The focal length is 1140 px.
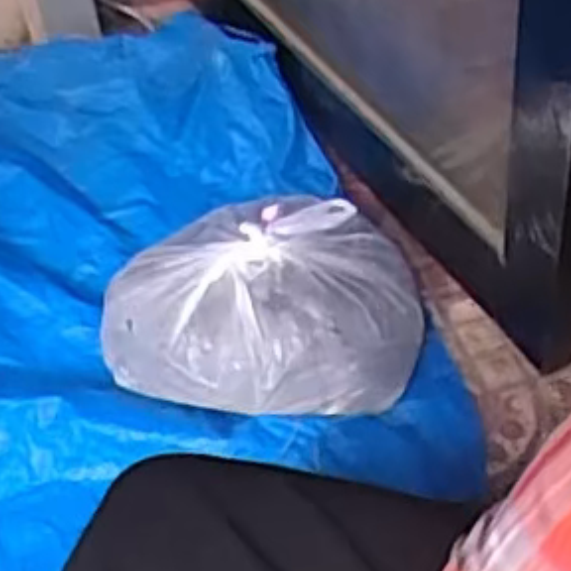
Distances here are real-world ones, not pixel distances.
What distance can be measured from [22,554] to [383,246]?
0.41m

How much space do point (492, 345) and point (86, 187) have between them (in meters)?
0.46

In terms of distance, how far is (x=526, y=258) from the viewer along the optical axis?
107.0cm

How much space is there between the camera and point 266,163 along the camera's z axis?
1183mm

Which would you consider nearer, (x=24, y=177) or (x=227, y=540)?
(x=227, y=540)

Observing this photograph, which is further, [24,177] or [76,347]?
[24,177]

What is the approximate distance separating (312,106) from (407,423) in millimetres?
350

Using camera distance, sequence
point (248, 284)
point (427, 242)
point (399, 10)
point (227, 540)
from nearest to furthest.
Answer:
point (227, 540)
point (248, 284)
point (427, 242)
point (399, 10)

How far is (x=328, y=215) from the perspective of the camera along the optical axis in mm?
1045

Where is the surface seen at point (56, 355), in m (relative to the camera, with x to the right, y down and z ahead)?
(-0.205, 0.063, 1.052)

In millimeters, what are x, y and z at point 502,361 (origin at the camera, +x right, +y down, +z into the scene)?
(199, 70, 1038)

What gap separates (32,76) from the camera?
1291 millimetres

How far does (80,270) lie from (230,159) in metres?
0.20

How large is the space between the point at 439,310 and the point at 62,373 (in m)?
0.35

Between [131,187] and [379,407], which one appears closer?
[379,407]

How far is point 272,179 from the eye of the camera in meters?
1.19

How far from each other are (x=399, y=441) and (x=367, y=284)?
0.14 metres

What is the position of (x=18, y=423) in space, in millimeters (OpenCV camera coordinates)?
(-223, 116, 989)

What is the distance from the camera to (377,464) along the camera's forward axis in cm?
96.6

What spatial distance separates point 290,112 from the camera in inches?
45.55

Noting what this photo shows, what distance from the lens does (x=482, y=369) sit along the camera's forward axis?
103.3cm

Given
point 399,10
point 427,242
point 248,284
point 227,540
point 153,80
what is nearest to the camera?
point 227,540

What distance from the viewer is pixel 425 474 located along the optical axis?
96.5 cm
